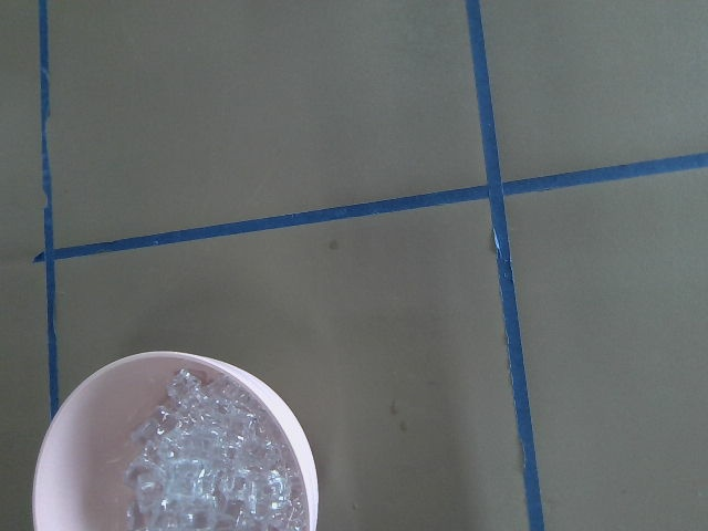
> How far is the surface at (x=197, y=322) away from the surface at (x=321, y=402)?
approx. 0.127 m
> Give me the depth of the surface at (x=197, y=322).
approx. 0.438 m
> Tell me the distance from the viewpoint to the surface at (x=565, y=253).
approx. 0.373 m
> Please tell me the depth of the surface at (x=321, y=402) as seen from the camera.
approx. 0.407 m
